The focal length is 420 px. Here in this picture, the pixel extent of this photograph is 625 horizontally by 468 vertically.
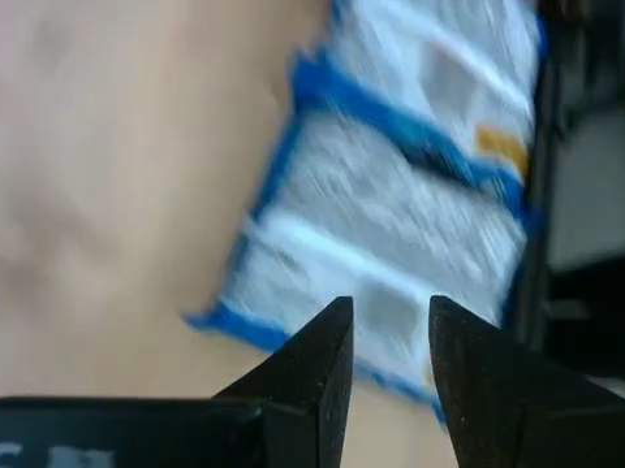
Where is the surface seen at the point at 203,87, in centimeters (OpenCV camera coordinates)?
(-4.7, -6.4, 18.8)

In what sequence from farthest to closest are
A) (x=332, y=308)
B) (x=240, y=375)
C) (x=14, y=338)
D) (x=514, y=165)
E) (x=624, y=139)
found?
(x=624, y=139)
(x=514, y=165)
(x=240, y=375)
(x=14, y=338)
(x=332, y=308)

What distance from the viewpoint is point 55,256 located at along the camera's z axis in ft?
0.54

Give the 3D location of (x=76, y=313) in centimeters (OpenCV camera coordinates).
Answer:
(-8.9, 3.0, 16.6)

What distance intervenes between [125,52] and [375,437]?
0.671ft

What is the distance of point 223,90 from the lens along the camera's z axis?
0.19 meters

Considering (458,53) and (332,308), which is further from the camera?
(458,53)

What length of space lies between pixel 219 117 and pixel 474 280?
0.14 metres

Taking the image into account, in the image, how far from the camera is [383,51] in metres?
0.18

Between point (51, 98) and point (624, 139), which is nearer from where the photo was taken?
point (51, 98)

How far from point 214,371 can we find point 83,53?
13.8cm

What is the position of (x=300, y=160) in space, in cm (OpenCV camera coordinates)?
(-0.5, -3.1, 17.9)

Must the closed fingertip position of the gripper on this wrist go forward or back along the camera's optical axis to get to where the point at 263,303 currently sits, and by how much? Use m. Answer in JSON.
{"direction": "forward", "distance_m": 0.063}

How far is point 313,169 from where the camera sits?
0.588ft

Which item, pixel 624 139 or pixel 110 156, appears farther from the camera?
pixel 624 139

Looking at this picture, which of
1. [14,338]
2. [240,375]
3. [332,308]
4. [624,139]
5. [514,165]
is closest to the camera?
[332,308]

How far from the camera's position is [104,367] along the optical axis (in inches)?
6.60

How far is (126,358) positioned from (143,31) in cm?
13.4

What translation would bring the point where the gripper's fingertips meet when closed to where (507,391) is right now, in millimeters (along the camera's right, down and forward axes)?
(9, 3, -48)

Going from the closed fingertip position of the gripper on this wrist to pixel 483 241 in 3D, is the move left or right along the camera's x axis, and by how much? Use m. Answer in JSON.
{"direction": "right", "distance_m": 0.063}

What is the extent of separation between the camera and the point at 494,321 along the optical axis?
19.9 cm

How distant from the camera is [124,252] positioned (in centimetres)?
17.3

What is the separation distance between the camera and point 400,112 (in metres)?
0.19

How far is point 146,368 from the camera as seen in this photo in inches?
6.78

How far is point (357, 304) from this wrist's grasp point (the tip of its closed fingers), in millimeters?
68

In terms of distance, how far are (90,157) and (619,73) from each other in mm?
1884

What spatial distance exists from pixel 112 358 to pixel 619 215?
1.72 m
